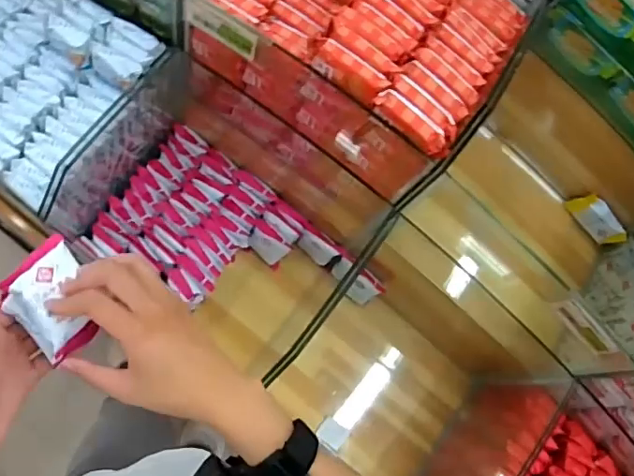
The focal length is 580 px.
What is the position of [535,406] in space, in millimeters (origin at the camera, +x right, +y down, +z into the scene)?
(282, 195, 659)

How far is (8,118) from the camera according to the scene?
0.574 metres

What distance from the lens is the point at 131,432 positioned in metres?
0.603

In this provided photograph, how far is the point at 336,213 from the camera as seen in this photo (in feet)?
2.480

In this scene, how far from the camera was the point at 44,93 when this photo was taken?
1.936 feet

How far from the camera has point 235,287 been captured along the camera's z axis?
0.790 meters

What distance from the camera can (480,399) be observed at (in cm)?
78.7

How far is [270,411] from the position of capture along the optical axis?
1.218 ft

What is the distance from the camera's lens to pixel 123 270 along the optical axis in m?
0.366

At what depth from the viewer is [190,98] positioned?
70.2 centimetres

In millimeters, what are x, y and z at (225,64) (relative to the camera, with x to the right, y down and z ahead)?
(-88, -181, 577)

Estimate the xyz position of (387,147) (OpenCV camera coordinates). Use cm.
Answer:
(6.9, -8.5, 54.5)
